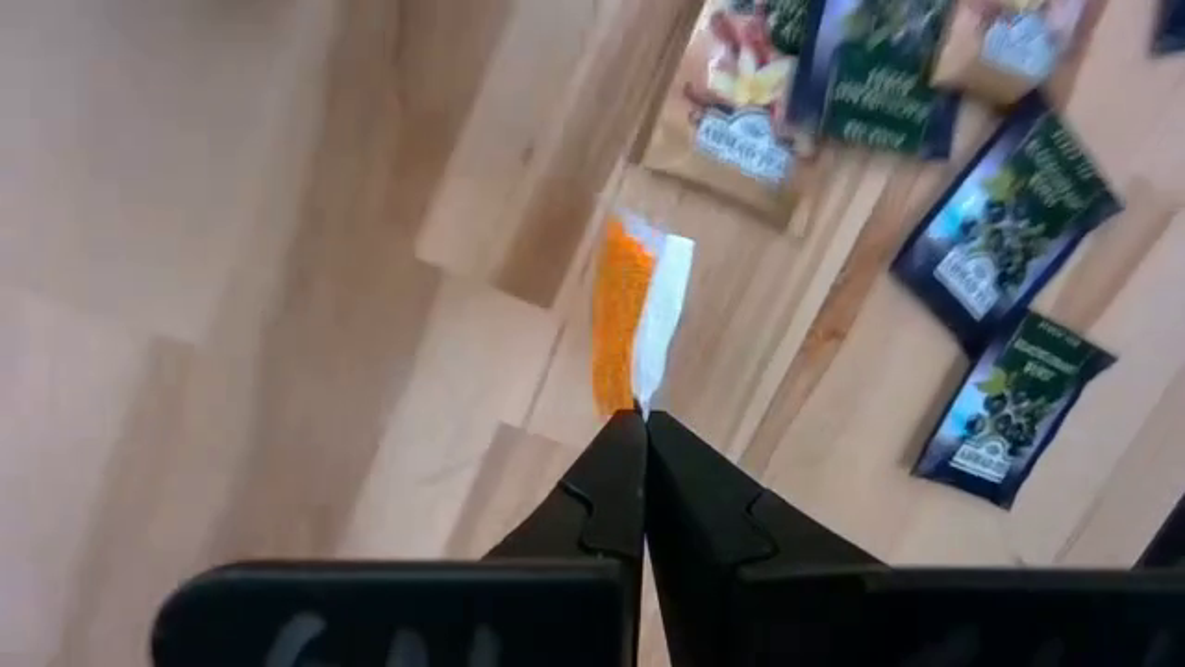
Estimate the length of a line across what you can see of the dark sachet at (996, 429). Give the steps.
Real span ≈ 7.5 cm
Edge pixels: (956, 486), (1067, 331)
Span in the image = √((1067 − 956)² + (486 − 331)²) = 191 px
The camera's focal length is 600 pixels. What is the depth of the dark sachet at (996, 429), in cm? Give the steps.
Distance = focal length × real span / span in the image = 600 × 7.5 / 191 = 23.6 cm
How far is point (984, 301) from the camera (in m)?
0.218
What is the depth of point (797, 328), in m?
0.209
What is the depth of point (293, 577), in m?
0.035
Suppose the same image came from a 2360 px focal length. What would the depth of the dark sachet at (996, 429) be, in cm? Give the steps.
Distance = focal length × real span / span in the image = 2360 × 7.5 / 191 = 92.7 cm
